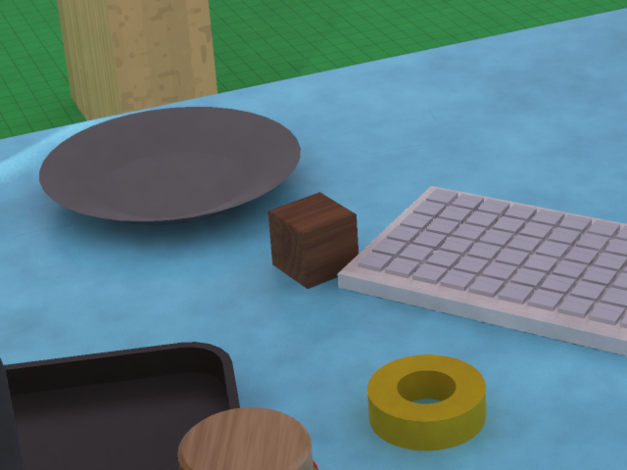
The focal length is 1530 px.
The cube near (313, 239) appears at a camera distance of 95.1 cm.
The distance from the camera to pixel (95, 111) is 285.5 cm.
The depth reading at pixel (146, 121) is 116.2 cm.
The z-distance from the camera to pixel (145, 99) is 263.0 cm.
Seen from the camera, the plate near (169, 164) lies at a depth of 112.7 cm.
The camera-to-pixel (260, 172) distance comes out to 109.6 cm.
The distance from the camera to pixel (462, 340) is 90.1 cm.
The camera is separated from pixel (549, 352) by 88.4 cm.
